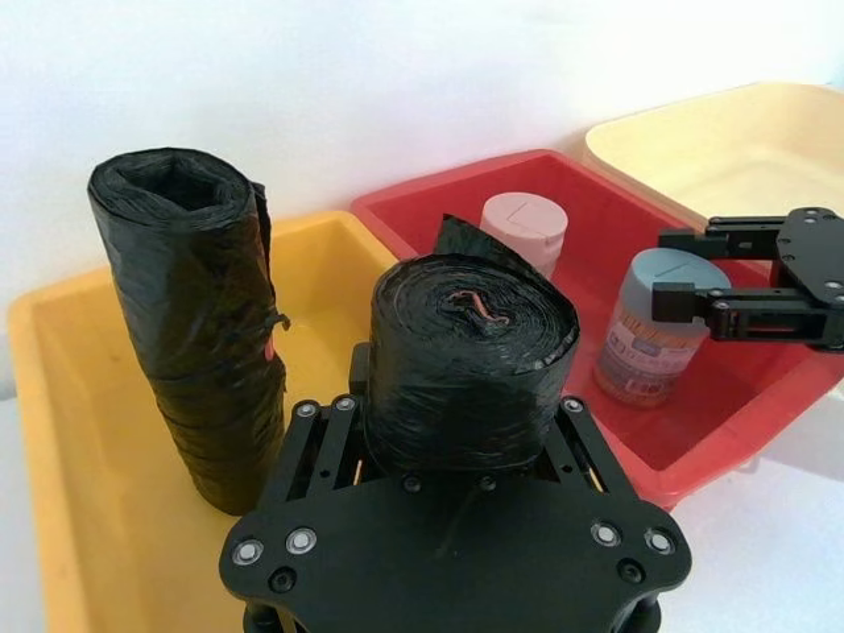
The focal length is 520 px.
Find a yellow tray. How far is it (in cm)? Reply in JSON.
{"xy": [129, 540], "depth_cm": 23.7}
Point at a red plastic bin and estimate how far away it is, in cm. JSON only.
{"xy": [663, 447], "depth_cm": 30.1}
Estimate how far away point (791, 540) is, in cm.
27.4
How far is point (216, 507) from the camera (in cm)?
25.1
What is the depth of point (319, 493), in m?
0.117
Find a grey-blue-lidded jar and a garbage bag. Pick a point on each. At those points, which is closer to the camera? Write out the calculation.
Grey-blue-lidded jar: pixel (642, 359), depth ~ 29.9 cm
Garbage bag: pixel (472, 336), depth ~ 11.8 cm
Comparison: 11.8 < 29.9
Closer to the camera: garbage bag
